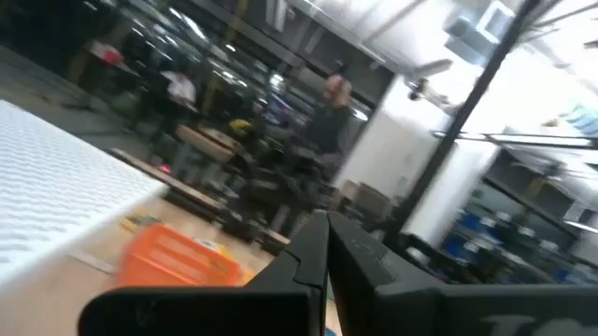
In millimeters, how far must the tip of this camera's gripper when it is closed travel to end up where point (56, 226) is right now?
211

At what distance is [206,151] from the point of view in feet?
6.565

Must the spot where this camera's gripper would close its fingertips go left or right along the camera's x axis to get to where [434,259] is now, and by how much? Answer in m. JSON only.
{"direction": "right", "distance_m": 0.385}

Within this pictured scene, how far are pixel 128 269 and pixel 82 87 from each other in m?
5.151

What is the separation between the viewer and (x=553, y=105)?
11.007 ft

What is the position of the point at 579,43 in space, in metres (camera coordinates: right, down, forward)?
(2.533, -1.159, 2.724)

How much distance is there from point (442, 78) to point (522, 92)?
107.4 centimetres

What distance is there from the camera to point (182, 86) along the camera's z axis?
14.691 feet

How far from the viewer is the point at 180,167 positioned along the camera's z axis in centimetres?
209.7

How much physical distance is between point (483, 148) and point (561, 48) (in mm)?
1538

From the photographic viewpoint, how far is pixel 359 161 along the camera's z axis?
4780 mm

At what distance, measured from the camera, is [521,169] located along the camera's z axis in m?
4.225

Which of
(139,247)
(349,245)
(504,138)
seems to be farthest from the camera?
(504,138)

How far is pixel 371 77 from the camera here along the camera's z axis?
4681 mm

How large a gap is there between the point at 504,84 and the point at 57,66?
19.460ft

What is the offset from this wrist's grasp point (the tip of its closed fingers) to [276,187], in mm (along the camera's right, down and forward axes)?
(-61, 14, 503)

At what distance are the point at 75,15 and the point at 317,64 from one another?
3.516 meters

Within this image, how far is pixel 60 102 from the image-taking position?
387.0cm

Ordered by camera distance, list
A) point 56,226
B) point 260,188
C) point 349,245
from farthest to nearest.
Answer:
1. point 260,188
2. point 56,226
3. point 349,245

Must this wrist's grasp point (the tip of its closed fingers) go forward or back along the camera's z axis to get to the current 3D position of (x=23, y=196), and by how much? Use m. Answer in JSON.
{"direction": "forward", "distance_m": 0.113}

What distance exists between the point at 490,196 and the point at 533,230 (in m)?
0.783

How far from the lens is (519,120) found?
379.2 centimetres

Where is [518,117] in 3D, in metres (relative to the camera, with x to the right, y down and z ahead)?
(2.712, -0.672, 3.740)

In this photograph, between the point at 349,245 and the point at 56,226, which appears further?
the point at 56,226

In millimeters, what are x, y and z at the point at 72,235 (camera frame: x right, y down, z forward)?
(-161, 46, 211)

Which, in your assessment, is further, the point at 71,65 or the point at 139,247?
the point at 71,65

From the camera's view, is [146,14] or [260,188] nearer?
[260,188]
